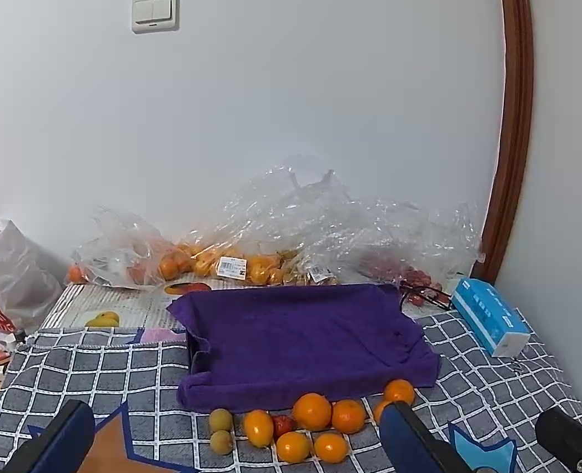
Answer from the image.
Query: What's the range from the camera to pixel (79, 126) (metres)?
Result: Around 0.556m
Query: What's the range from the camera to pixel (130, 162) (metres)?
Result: Around 0.606m
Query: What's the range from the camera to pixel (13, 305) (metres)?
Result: Around 0.497m
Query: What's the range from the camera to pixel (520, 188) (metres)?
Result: Around 0.702m
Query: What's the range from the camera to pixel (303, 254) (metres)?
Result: Around 0.623m
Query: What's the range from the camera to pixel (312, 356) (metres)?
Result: Around 0.447m
